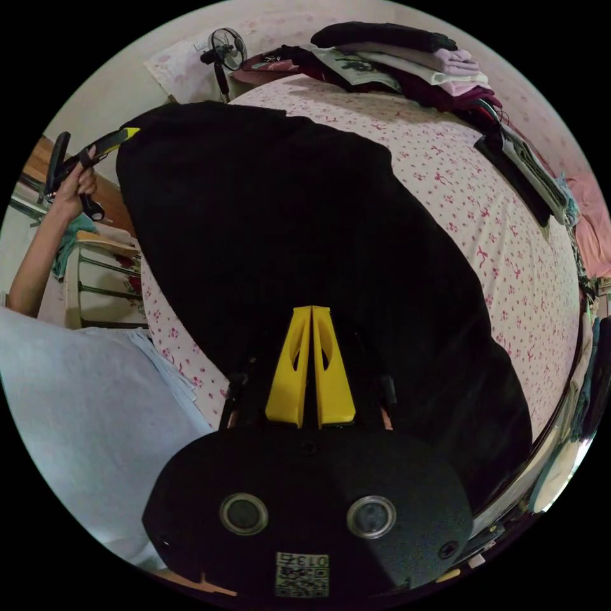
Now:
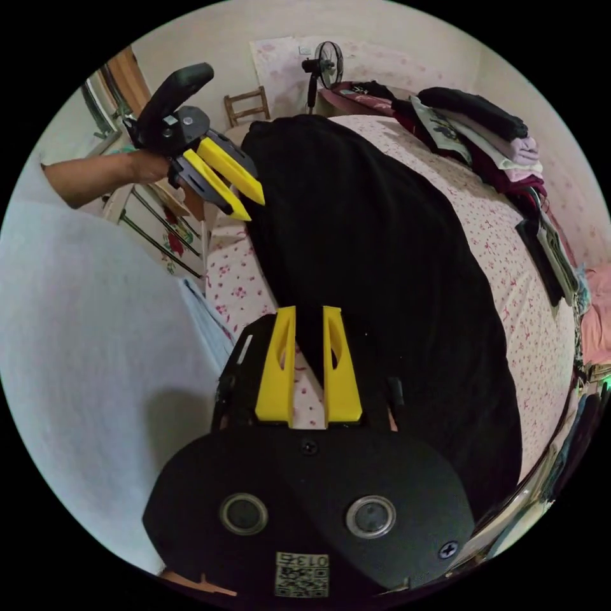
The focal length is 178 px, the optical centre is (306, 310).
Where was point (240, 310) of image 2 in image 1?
[179, 349]
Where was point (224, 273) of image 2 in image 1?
[158, 319]
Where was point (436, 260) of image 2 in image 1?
[356, 224]
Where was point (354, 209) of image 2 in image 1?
[242, 204]
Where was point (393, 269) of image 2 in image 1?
[296, 259]
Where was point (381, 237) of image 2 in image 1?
[277, 224]
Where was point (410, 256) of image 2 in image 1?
[317, 232]
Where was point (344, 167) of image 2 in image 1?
[229, 158]
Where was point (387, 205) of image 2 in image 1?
[281, 180]
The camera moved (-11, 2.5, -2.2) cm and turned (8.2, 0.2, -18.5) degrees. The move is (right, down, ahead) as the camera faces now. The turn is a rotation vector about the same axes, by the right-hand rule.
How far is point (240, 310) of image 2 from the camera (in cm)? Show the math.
Match in image 1: (179, 349)
Lens distortion: too large to triangulate
Depth ≈ 23.4 cm
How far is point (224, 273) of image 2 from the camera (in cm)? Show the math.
Match in image 1: (158, 319)
Lens distortion: too large to triangulate
Depth ≈ 25.1 cm
